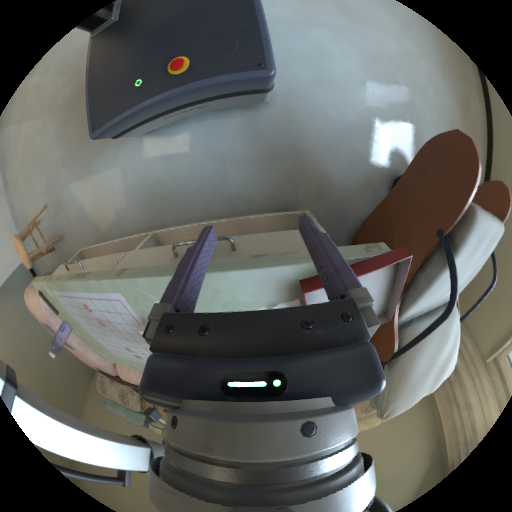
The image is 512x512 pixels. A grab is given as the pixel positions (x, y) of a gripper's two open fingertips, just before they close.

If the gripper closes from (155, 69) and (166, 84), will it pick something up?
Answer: No

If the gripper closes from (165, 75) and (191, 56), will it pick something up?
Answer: Yes

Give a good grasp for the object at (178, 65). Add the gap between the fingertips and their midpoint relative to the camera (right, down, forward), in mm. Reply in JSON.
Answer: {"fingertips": [[161, 77], [195, 54]], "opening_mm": 84, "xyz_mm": [-157, -383, 175]}

